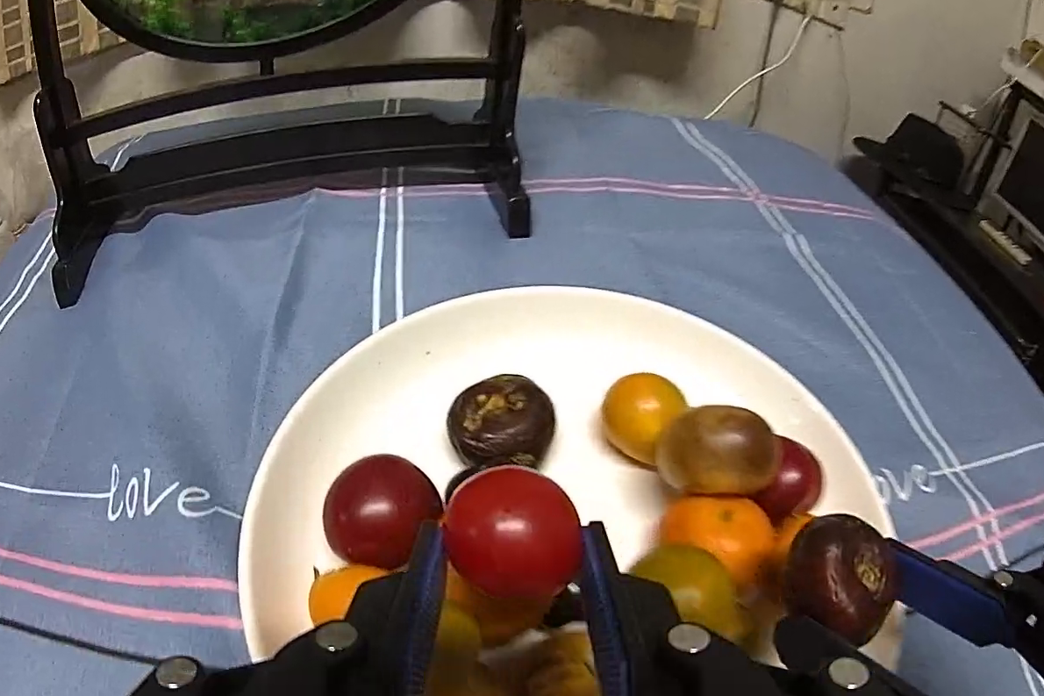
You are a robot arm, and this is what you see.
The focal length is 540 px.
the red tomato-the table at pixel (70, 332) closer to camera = the red tomato
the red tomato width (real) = 3.0 centimetres
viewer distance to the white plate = 24.1 centimetres
